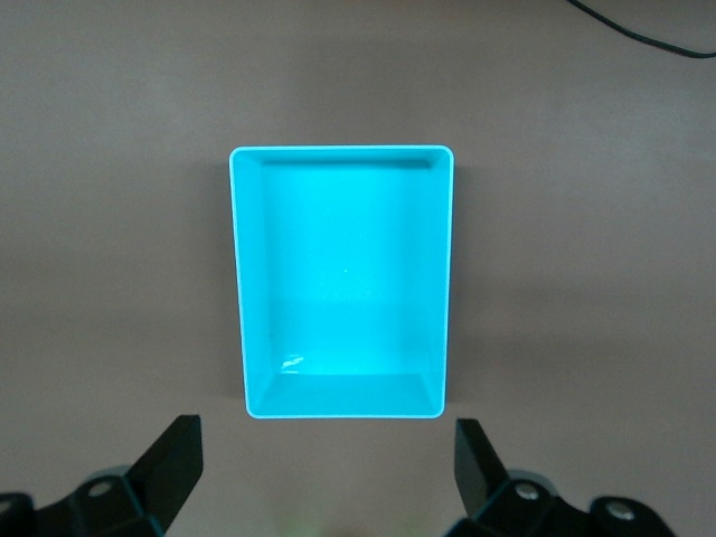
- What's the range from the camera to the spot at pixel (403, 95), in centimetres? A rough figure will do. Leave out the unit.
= 53
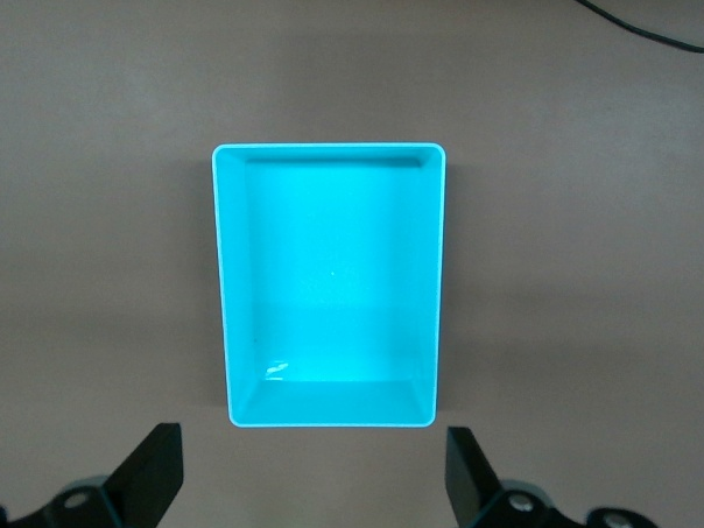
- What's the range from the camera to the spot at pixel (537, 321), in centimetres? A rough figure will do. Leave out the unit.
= 58
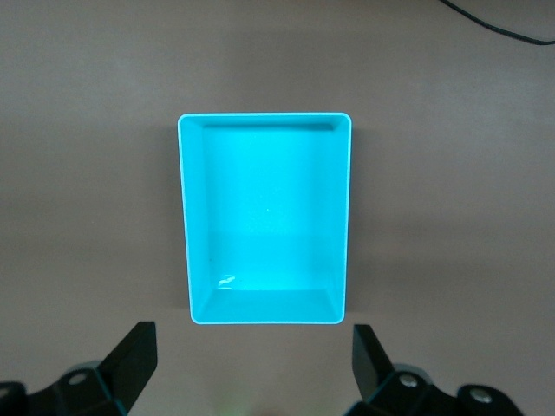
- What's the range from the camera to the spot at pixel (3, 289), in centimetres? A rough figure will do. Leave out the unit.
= 61
